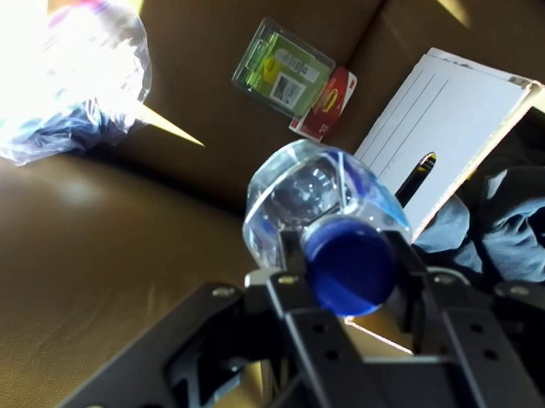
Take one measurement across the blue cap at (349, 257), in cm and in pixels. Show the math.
Physical size ≈ 3.5 cm
Opposite edges: (344, 216), (358, 315)
Size in the image = sqrt((358 - 344)^2 + (315 - 216)^2) = 100 px
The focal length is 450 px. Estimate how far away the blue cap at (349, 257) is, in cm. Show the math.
Distance = focal length * physical size / size in the image = 450 * 3.5 / 100 = 15.8 cm
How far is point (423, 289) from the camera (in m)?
0.135
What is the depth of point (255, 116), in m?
0.664
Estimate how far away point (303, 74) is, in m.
0.637
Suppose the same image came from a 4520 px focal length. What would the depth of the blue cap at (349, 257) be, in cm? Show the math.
Distance = focal length * physical size / size in the image = 4520 * 3.5 / 100 = 158.2 cm
